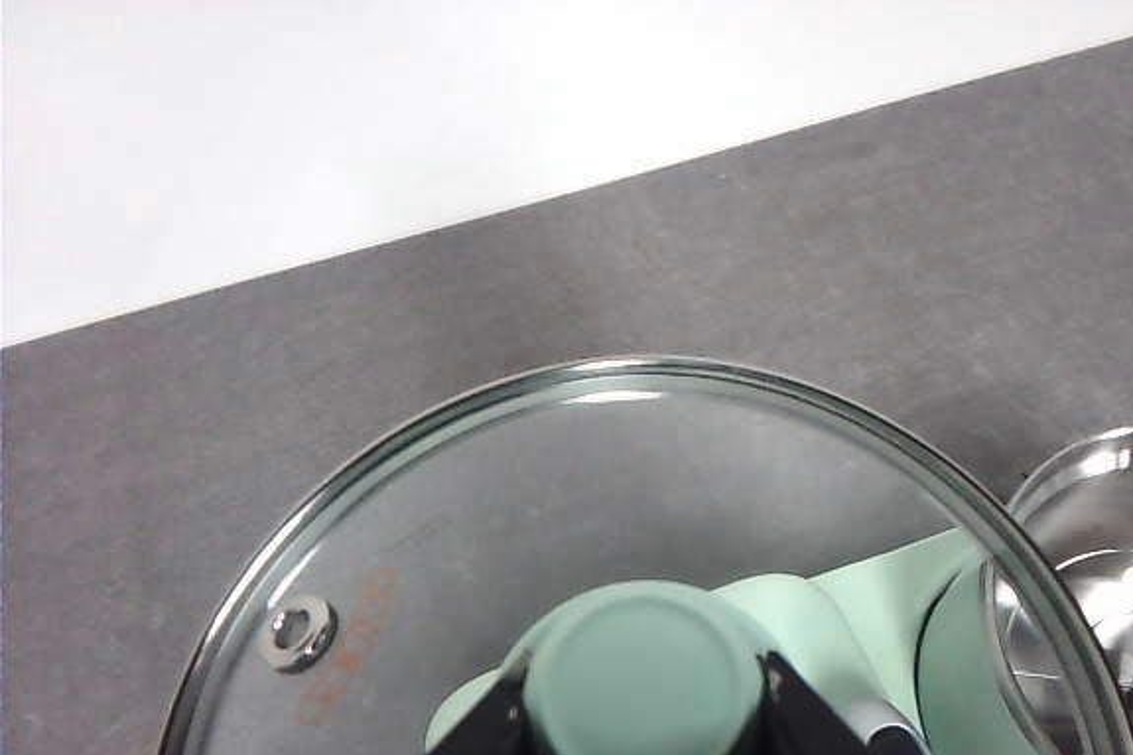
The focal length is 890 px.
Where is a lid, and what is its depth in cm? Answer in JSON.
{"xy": [483, 576], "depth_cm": 17.4}
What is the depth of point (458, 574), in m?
0.17
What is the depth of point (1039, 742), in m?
0.26
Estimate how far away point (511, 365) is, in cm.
50.6
